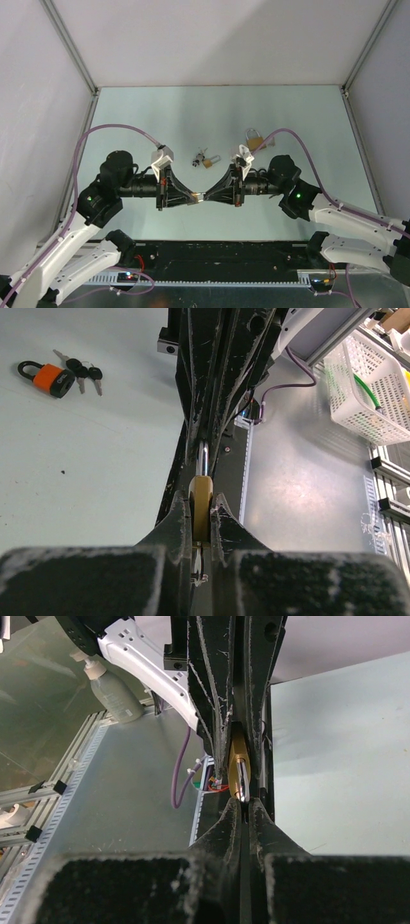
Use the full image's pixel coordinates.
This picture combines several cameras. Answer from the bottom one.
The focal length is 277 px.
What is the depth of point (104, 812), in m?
0.57
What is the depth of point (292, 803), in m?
0.45
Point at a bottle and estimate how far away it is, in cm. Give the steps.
Position in the image: (111, 690)
Opposite edges: (94, 694), (117, 675)
Apparent size = √((117 − 94)² + (694 − 675)²) = 30 px
Actual size ≈ 7.5 cm
Depth = focal length × actual size / apparent size = 277 × 7.5 / 30 = 69.2 cm
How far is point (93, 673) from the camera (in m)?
0.66
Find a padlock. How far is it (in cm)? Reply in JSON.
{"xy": [236, 766], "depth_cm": 14.7}
